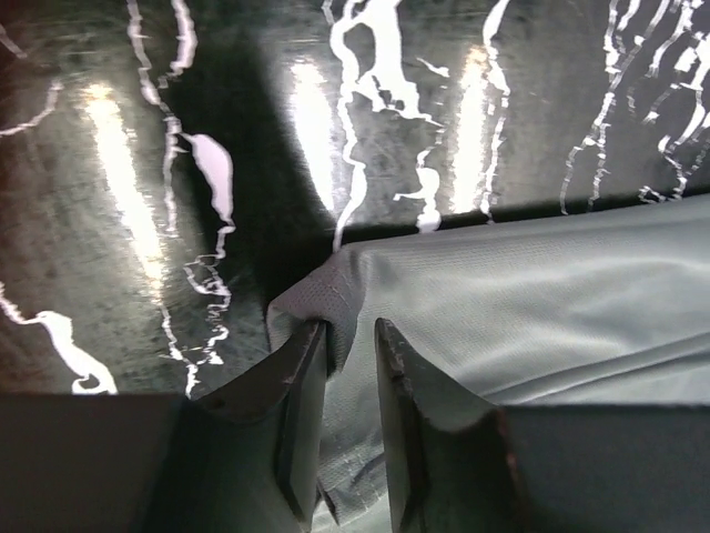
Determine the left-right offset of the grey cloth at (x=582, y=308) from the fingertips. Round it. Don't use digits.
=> Right: eleven centimetres.
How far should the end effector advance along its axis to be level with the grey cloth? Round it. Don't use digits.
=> Three centimetres.
